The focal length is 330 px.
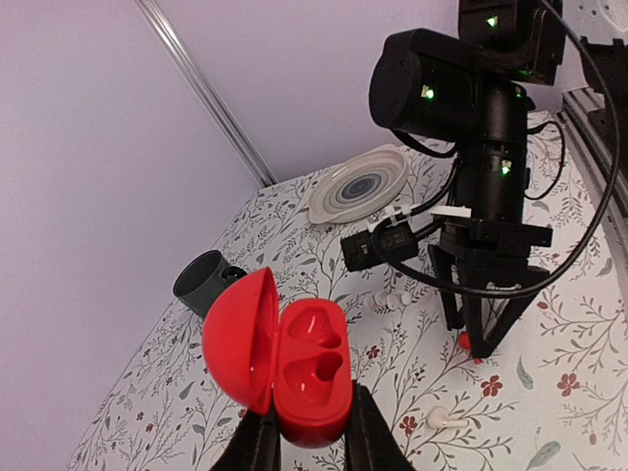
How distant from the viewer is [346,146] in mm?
739

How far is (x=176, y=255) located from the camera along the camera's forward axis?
25.89 inches

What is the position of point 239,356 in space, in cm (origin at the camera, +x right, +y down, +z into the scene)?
(-1.8, 3.2, 8.0)

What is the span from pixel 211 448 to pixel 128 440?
17.9 centimetres

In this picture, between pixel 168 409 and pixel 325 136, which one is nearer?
pixel 168 409

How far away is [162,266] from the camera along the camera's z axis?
0.627m

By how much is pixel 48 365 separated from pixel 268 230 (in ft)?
1.589

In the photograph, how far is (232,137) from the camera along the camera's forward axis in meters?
0.818

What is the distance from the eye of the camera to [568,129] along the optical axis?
0.400 metres

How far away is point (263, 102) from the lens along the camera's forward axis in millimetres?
742

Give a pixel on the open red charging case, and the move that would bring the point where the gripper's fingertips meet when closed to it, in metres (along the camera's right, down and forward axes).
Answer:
(309,378), offset (-0.001, -0.011, -0.006)

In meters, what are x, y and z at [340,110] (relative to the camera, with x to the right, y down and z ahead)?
(0.062, -0.258, 0.685)

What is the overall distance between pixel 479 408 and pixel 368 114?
594 mm

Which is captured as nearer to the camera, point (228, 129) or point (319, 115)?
point (319, 115)

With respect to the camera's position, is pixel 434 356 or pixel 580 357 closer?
pixel 580 357

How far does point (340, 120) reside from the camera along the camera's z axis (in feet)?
2.300

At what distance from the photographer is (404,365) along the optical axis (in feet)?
0.920

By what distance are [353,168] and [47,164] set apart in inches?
22.50
